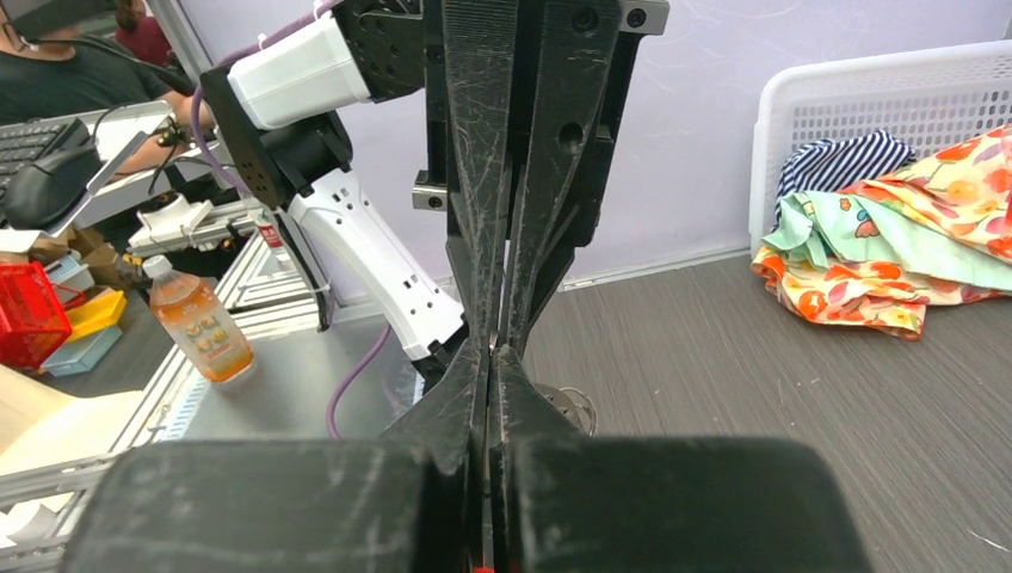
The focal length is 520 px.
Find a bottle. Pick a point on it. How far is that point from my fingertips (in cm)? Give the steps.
Where the fingertips would meet: pixel (489, 355), depth ≈ 14.9 cm
Bottle: pixel (187, 309), depth ≈ 69.7 cm
Forward = object depth - fingertip depth = 69.7 - 14.9 = 54.8 cm
Right of the fingertips ≈ -42.1 cm
Down from the fingertips ≈ 0.5 cm
Distance = sqrt(forward^2 + right^2 + down^2) = sqrt(54.8^2 + (-42.1)^2 + 0.5^2) = 69.1 cm
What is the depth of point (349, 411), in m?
0.676
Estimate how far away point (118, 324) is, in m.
2.651
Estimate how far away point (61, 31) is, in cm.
59.3
